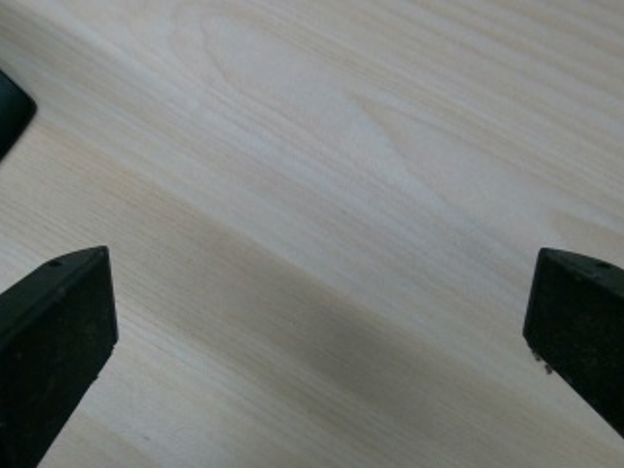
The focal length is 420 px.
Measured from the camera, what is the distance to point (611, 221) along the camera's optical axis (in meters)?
0.161

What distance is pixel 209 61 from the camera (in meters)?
0.166

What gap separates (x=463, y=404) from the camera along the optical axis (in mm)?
145

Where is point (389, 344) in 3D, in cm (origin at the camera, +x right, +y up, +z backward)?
(2.6, -3.8, -14.8)

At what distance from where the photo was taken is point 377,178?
0.524 ft

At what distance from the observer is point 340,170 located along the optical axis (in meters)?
0.160

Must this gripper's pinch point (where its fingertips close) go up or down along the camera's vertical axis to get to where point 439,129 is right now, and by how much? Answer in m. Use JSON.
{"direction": "up", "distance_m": 0.048}

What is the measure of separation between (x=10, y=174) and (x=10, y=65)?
0.047m

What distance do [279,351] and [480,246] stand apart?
0.081 m

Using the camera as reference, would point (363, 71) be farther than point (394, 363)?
Yes

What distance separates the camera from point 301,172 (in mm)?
159

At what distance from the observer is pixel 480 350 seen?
0.149 m

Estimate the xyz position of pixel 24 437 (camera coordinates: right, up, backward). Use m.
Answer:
(-0.044, -0.031, -0.061)

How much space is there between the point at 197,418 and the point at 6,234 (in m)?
0.097

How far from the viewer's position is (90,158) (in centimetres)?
15.5

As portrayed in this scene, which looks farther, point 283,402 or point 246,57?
point 246,57

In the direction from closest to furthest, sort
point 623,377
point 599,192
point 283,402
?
point 623,377
point 283,402
point 599,192

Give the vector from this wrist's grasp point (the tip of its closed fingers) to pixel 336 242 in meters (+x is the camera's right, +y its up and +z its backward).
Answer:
(0.008, 0.005, -0.041)

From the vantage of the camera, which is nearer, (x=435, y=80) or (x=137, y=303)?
(x=137, y=303)

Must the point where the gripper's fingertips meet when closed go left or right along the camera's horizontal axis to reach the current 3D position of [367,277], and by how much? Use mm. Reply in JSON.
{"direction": "right", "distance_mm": 19}

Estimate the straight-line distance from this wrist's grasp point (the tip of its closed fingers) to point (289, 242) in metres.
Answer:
0.042

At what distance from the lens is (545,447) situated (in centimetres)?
14.4

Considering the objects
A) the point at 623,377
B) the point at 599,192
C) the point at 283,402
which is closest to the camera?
the point at 623,377

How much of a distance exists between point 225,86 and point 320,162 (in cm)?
4.9

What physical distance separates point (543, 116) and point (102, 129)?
0.556ft

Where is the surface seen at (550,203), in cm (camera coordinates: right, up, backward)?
(8.7, 1.1, -16.1)

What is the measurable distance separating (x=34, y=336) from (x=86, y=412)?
0.095 m
